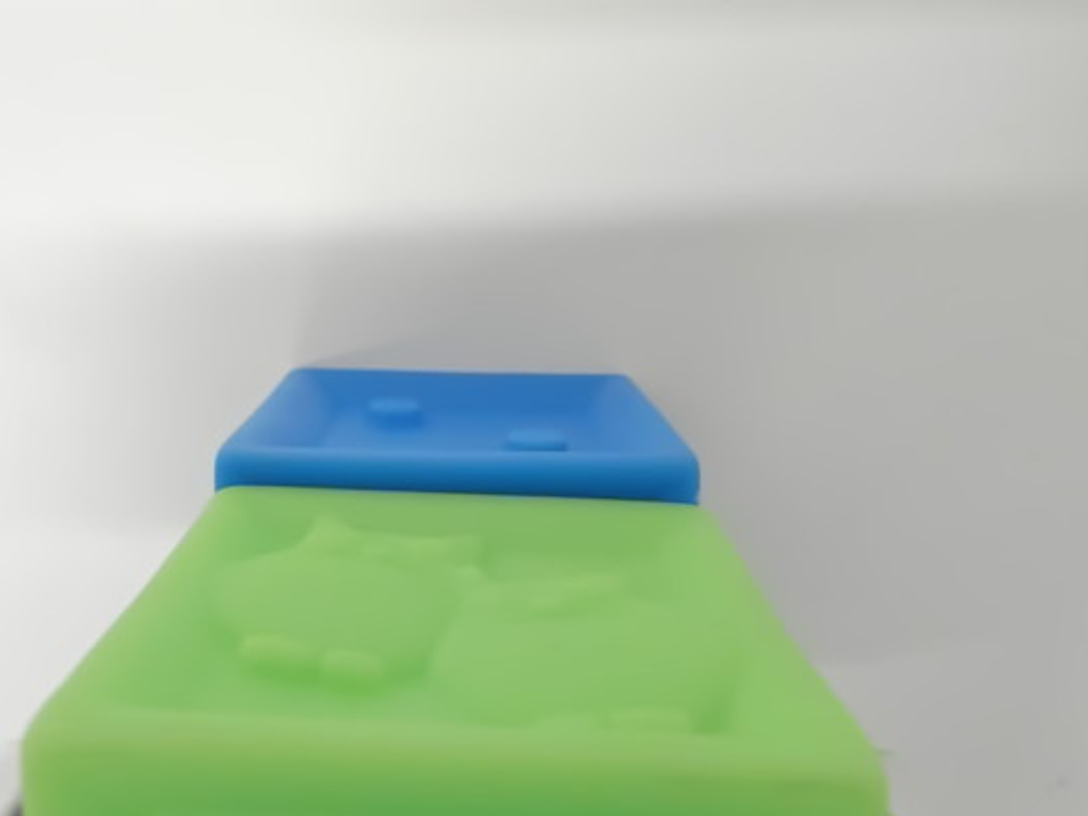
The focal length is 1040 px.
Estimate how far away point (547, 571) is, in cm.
9.6
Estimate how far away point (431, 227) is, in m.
0.157
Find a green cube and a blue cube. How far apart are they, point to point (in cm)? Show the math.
Green cube: pixel (394, 740), depth ≈ 7.1 cm
Blue cube: pixel (384, 431), depth ≈ 12.7 cm
Offset across the image ≈ 2.5 cm
Depth offset = 12.7 - 7.1 = 5.6 cm
Total distance = √(offset across the image² + depth offset²) = √(2.5² + 5.6²) = 6.1 cm
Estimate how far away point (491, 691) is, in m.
0.079
